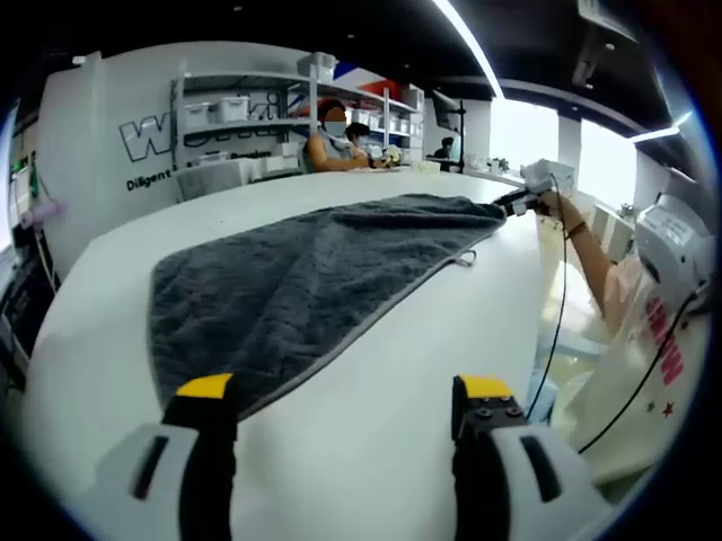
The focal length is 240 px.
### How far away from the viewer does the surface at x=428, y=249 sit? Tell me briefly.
Roughly 317 millimetres.

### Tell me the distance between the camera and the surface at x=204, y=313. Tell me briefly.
Roughly 193 millimetres.

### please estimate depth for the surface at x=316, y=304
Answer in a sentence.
I'd say 214 millimetres.

